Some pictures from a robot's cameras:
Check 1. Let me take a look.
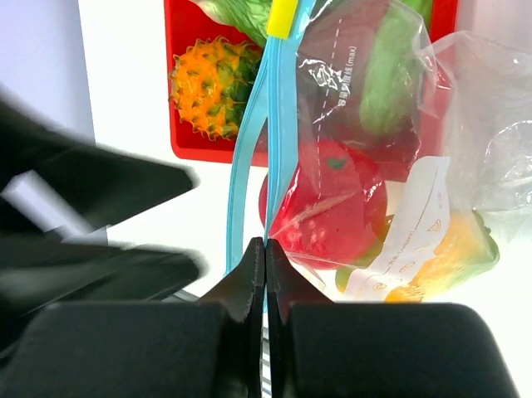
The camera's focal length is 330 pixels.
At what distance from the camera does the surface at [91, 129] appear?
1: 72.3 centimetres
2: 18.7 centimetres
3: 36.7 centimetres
1
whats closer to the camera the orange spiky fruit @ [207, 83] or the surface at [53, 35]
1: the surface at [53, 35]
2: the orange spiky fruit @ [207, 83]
2
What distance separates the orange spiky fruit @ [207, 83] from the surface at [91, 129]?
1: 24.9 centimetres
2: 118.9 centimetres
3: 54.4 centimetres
3
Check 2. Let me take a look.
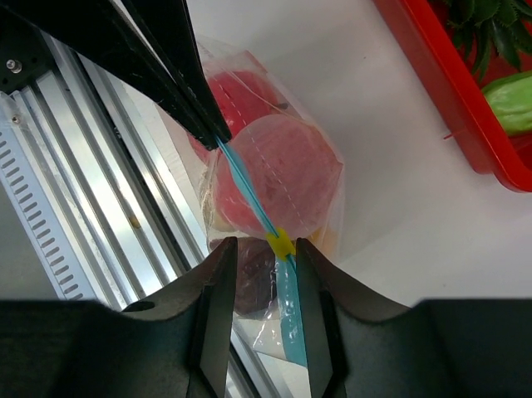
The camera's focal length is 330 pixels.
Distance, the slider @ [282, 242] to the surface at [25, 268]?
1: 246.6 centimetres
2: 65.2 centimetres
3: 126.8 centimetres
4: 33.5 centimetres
4
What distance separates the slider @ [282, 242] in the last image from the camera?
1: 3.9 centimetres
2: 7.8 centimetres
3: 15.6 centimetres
3
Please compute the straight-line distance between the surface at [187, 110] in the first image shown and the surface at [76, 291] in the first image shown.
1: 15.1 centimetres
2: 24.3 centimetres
2
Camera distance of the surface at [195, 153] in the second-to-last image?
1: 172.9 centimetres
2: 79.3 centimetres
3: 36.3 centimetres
3
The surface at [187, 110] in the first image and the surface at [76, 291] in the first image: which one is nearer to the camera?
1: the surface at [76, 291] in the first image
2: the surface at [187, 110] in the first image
1
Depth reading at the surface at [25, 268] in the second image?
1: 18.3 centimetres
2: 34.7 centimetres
2
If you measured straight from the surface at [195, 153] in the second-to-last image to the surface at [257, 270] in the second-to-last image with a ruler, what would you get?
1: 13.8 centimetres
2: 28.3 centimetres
2
